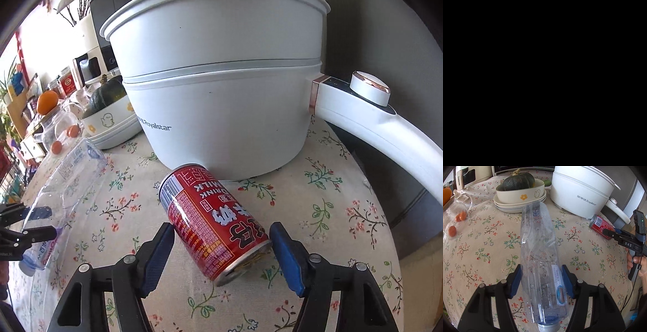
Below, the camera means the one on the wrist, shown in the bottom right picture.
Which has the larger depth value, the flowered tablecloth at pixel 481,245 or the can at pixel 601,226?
the can

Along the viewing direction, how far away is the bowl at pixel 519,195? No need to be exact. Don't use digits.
fifteen centimetres

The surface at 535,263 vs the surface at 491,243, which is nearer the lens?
the surface at 535,263

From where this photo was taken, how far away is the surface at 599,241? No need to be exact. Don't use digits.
nineteen centimetres

